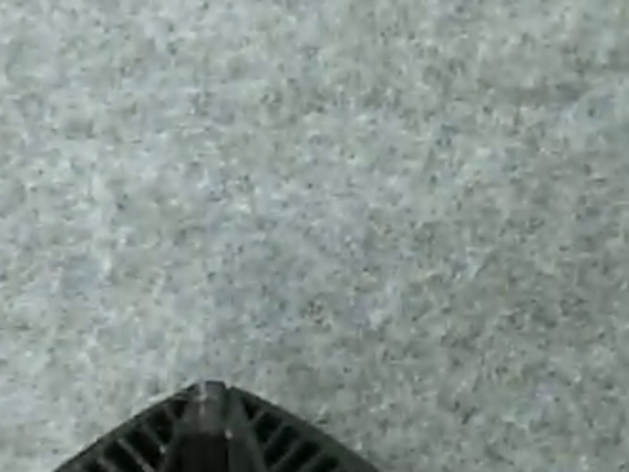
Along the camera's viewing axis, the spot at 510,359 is 138 millimetres out.
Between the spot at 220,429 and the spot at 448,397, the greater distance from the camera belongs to the spot at 448,397.
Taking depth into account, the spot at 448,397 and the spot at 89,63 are 79 millimetres apart.
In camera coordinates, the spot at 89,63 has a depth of 141 millimetres.
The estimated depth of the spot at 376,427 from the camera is 136 millimetres.
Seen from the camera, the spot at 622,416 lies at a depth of 138 millimetres.
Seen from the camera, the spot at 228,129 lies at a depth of 141 millimetres.
